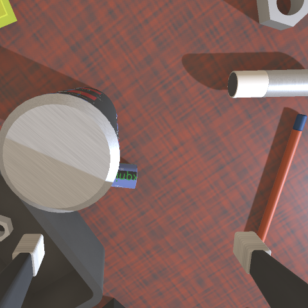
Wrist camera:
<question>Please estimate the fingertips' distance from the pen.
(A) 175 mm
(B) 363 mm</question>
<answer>(A)</answer>
